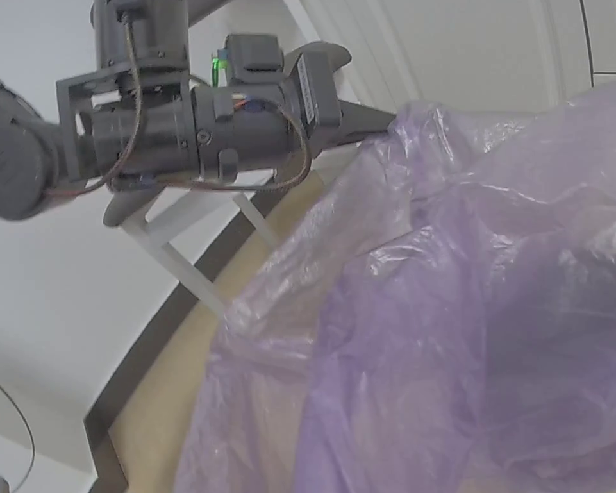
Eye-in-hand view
### I'm trying to tell which is farther from the camera, the spot at pixel (x=74, y=379) or the spot at pixel (x=453, y=86).
spot at pixel (x=74, y=379)

### What is the distance between the camera and the spot at pixel (x=301, y=196) in inches? Digits only.
45.5

### Give an estimate of the distance between the spot at pixel (x=113, y=247) and the spot at pixel (x=238, y=229). Measure in inches. Digits only.
16.5

### What's the z-distance of the spot at pixel (x=238, y=229) from the camera in inches? Digits only.
46.3

### For the log: distance between the spot at pixel (x=199, y=313) and the spot at pixel (x=405, y=28) in inches? Digits only.
36.0

### From this vantage point, how far off is the spot at pixel (x=199, y=313) in inches? Digits only.
40.1

